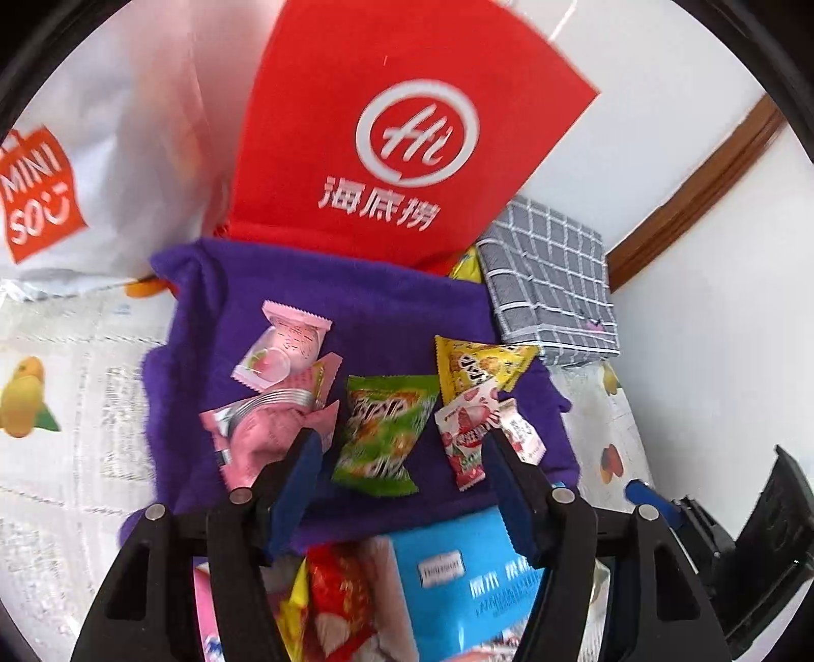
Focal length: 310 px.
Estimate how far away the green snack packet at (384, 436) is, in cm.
19.2
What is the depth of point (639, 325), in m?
0.532
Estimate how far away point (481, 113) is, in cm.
15.9
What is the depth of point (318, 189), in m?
0.196
